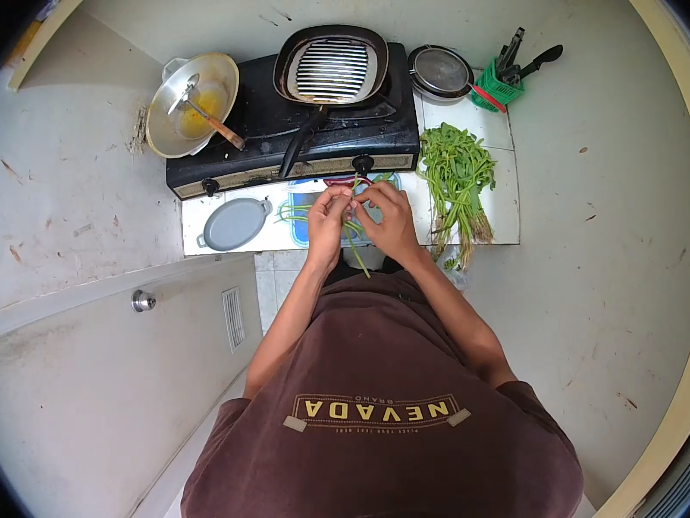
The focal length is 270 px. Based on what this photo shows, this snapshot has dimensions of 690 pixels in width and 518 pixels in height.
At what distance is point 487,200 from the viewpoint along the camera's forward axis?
0.70 m

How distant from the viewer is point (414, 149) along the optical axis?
593 mm

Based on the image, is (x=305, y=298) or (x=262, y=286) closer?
(x=305, y=298)

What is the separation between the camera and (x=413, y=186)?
2.323ft

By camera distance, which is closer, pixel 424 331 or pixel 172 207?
pixel 424 331

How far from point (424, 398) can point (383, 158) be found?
558mm

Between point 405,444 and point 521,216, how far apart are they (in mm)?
775

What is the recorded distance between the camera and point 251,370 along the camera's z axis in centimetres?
40.8

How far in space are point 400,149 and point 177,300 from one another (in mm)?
908

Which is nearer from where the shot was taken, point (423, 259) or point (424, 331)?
point (424, 331)

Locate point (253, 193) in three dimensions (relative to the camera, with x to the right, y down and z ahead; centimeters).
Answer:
(-27.0, -19.5, 73.6)

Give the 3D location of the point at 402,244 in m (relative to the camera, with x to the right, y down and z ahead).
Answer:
(0.091, -0.023, 0.413)

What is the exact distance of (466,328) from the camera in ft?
1.27

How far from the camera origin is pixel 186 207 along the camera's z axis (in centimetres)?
76.4

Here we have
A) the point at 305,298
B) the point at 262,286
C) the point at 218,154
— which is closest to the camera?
the point at 305,298

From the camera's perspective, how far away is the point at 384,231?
0.41m

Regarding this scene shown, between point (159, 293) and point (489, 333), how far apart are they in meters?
0.94

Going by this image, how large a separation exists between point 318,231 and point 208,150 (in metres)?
0.44

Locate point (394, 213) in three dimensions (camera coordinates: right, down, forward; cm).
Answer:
(7.5, -6.9, 39.9)

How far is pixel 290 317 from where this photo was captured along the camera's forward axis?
42.0 centimetres

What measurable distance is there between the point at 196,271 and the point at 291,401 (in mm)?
883

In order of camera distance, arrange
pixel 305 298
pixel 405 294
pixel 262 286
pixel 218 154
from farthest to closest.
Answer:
pixel 262 286 > pixel 218 154 > pixel 405 294 > pixel 305 298

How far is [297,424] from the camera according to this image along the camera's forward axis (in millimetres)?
215
